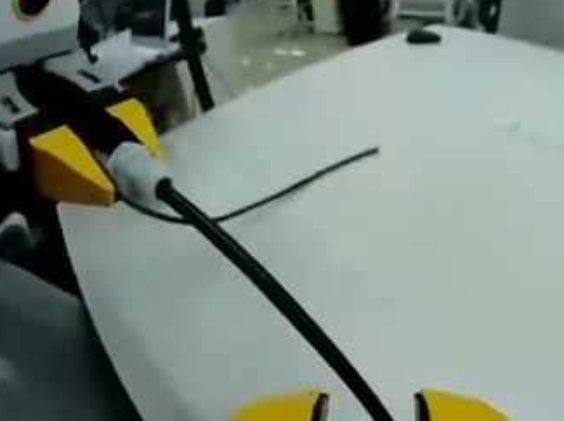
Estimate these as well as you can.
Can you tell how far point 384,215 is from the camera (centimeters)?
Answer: 38.0 centimeters
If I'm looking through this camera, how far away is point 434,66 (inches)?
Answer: 28.5 inches
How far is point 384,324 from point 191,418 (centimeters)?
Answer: 17.4 centimeters
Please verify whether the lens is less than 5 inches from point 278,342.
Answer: nope
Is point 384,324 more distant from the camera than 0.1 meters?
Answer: yep
